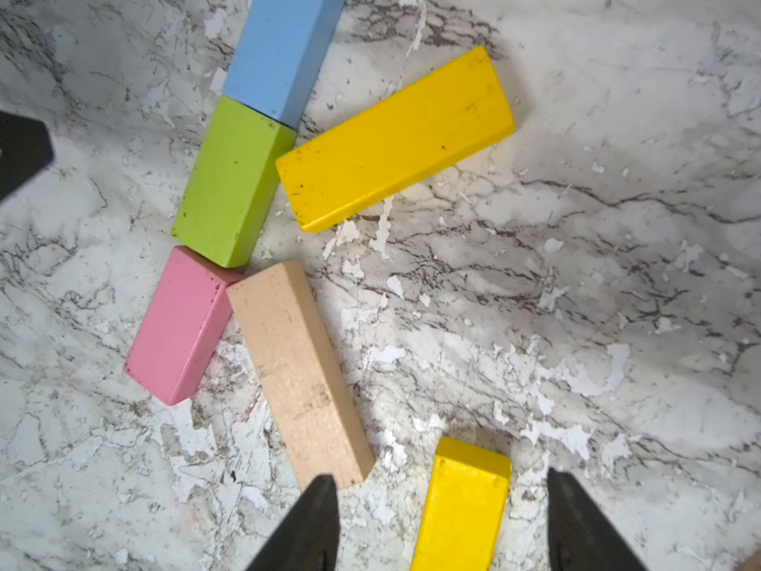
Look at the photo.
What horizontal-and-vertical displacement aligns the gripper with the tan block at pixel 272,299 in inches?
left 2.6 in, then up 0.1 in
Forward gap along the approach axis between gripper tips and the tan block at pixel 272,299 in inches?
3.3 in
